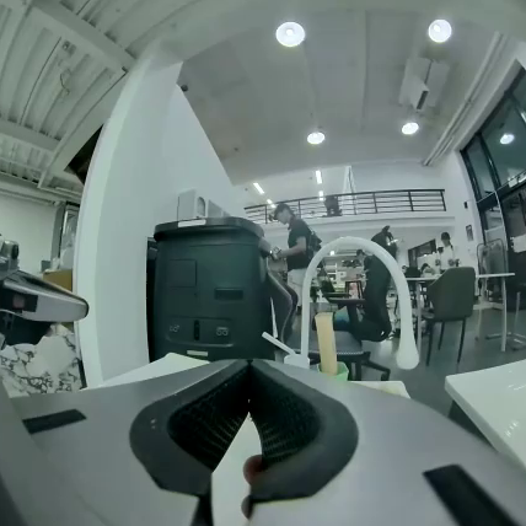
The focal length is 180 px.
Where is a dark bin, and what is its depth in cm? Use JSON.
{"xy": [211, 300], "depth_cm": 77.6}
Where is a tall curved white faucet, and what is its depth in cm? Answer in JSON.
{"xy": [408, 359], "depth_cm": 18.0}
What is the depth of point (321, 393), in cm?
6.3
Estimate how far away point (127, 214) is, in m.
0.706
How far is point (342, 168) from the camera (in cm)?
547.9
